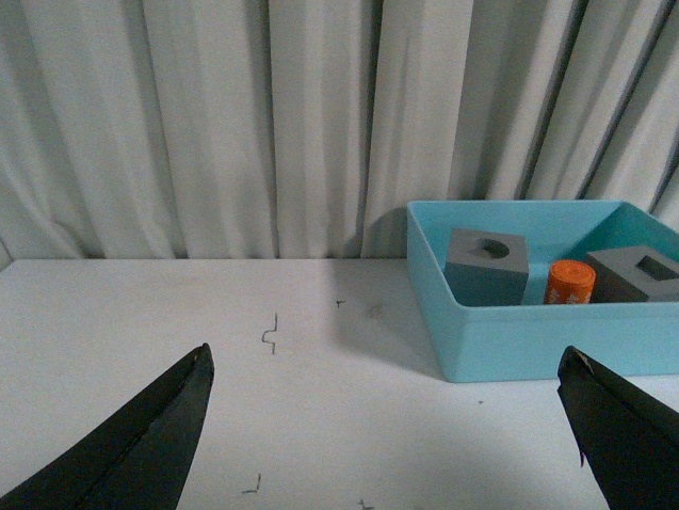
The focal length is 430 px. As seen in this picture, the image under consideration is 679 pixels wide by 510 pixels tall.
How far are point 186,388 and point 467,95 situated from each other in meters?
0.525

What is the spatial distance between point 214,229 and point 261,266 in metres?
0.083

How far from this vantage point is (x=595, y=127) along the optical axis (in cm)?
53.5

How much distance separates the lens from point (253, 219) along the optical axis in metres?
0.590

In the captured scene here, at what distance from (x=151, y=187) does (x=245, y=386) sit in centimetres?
30.1

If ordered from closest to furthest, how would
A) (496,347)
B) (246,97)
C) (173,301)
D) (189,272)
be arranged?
(496,347), (246,97), (173,301), (189,272)

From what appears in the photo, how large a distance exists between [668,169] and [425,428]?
504 mm

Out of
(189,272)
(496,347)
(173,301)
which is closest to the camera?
(496,347)

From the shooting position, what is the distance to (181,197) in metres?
0.561

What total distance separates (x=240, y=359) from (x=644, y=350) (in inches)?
16.18

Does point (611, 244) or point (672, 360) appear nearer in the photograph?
point (672, 360)

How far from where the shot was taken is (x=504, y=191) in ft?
1.915

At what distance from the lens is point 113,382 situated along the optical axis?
16.74 inches

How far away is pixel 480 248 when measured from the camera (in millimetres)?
509

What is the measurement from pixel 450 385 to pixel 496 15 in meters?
0.409

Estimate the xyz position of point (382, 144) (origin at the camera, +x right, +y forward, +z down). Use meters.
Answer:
(0.053, 0.529, -0.137)

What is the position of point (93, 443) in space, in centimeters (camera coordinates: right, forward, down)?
(-4.0, 6.8, 3.0)

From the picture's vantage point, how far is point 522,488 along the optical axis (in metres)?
0.336

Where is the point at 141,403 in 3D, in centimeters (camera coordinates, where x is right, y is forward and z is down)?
(-3.6, 7.7, 2.7)

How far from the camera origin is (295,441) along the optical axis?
372 millimetres

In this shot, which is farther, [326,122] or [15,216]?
[15,216]

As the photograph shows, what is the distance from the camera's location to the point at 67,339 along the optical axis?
0.476 meters

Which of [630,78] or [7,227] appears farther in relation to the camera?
[7,227]
